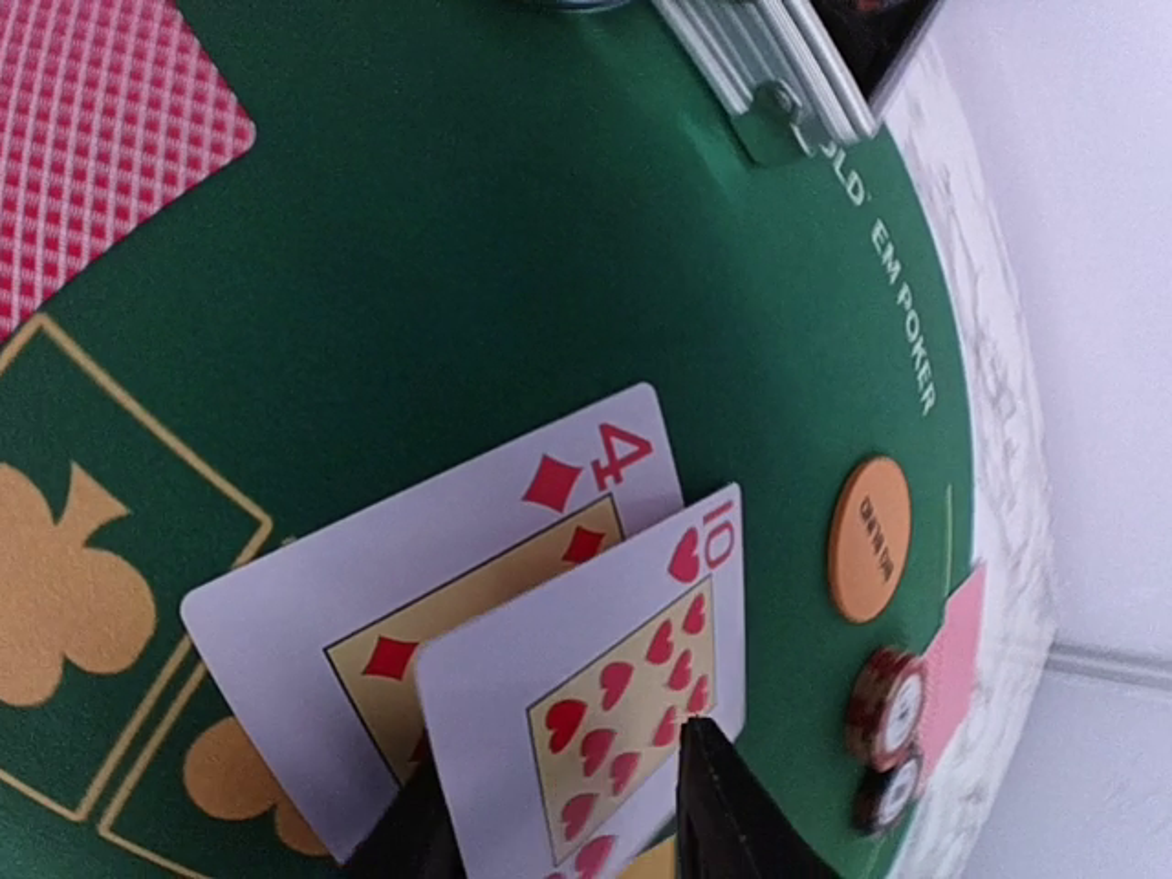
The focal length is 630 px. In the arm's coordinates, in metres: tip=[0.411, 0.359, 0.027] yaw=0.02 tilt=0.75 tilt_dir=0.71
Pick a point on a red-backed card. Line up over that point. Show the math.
Red-backed card: pixel (119, 114)
Spot straight below the gripper: (577, 753)
Gap right in the picture ≈ -0.067 m
Gap up in the picture ≈ 0.095 m
Picture right, in the arm's axes = (cos(yaw), sin(yaw)) = (cos(0.02), sin(0.02)) = (1.000, 0.020)
Picture up, in the arm's axes = (-sin(yaw), cos(yaw)) = (-0.020, 1.000)
Move = gap right × picture right + gap up × picture up = -0.067 × (1.000, 0.020) + 0.095 × (-0.020, 1.000) = (-0.069, 0.094) m
Goal = tip + move = (0.411, 0.359) + (-0.069, 0.094) = (0.342, 0.453) m
Distance to move = √((-0.069)² + 0.094²) = 0.117 m
Lined up to begin with (within 0.02 m)? 0.117 ≥ 0.02, so no
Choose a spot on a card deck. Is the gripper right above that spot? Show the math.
Card deck: pixel (312, 632)
Spot straight below the gripper: (577, 753)
Gap right in the picture ≈ -0.038 m
Gap up in the picture ≈ 0.025 m
Picture right, in the arm's axes = (cos(yaw), sin(yaw)) = (cos(0.02), sin(0.02)) = (1.000, 0.020)
Picture up, in the arm's axes = (-sin(yaw), cos(yaw)) = (-0.020, 1.000)
Move = gap right × picture right + gap up × picture up = -0.038 × (1.000, 0.020) + 0.025 × (-0.020, 1.000) = (-0.038, 0.024) m
Goal = tip + move = (0.411, 0.359) + (-0.038, 0.024) = (0.373, 0.383) m
Distance to move = √((-0.038)² + 0.024²) = 0.045 m
Lined up (within 0.02 m)? 0.045 ≥ 0.02, so no
